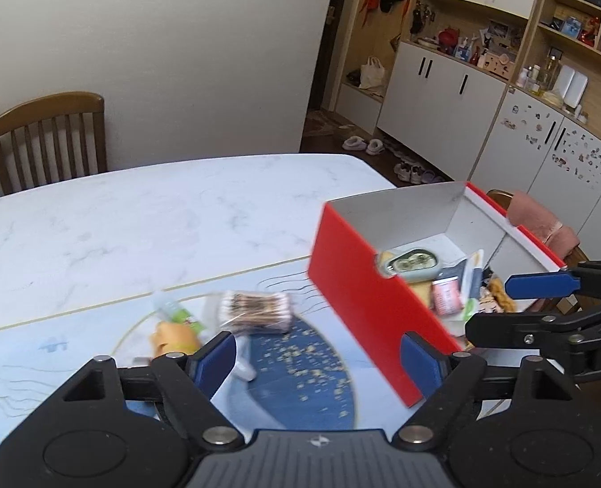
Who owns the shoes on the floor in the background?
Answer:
Can't tell from the photo.
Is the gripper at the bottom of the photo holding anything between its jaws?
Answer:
No, its jaws are open and it doesn't seem to be holding anything.
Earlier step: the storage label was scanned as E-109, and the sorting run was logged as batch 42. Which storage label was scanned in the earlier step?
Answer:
The scanned storage label was E-109.
At what distance from the camera does the red box near (358, 294) appear? In centimeters, please. Return JSON.
Answer:
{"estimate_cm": 33.4}
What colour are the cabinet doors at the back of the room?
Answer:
The cabinet doors are white.
